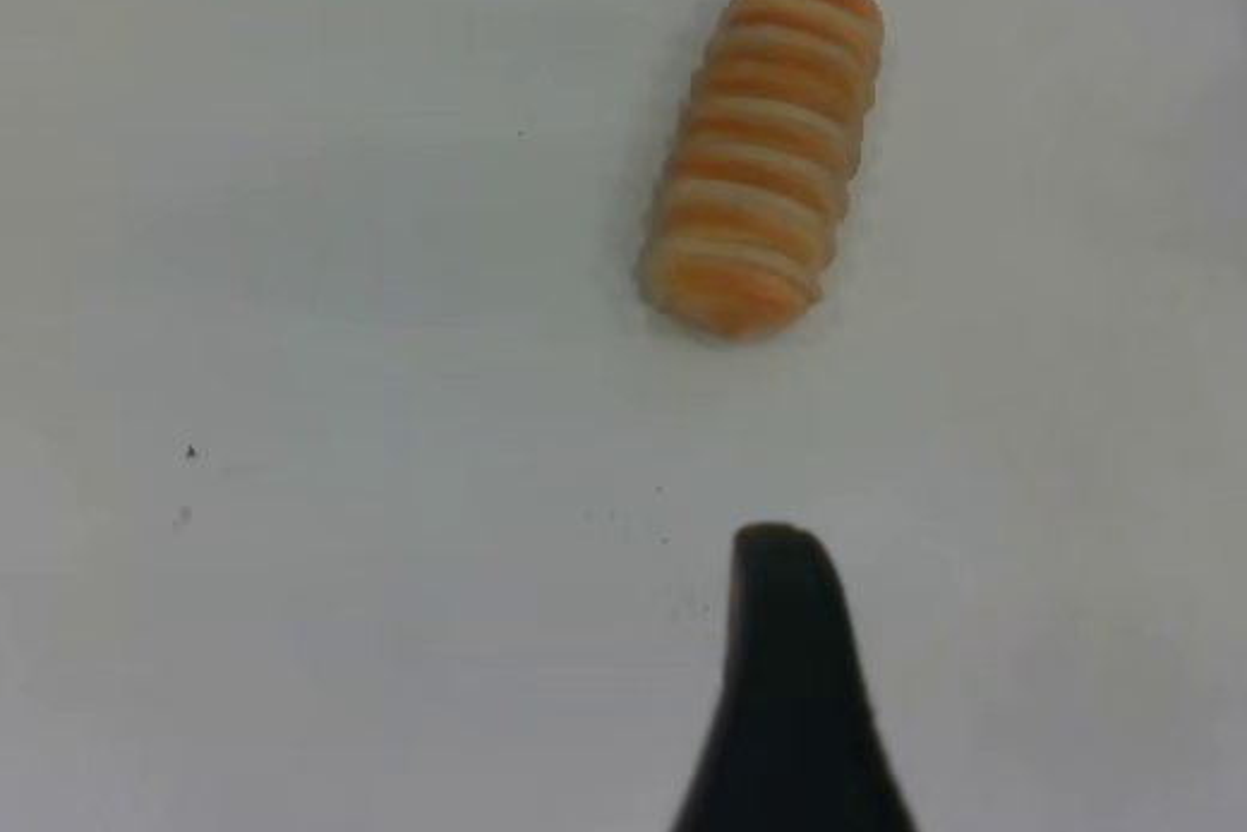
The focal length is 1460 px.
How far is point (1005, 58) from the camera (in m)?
0.569
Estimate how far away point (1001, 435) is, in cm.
50.6
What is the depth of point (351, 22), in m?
0.554
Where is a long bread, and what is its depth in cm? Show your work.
Position in the image: (763, 149)
Opposite edges: (675, 125), (855, 175)
Size in pixels = sqrt((855 - 675)^2 + (175 - 125)^2) = 187 px
Physical size ≈ 6.5 cm
Depth = focal length * physical size / size in pixels = 1460 * 6.5 / 187 = 50.7 cm
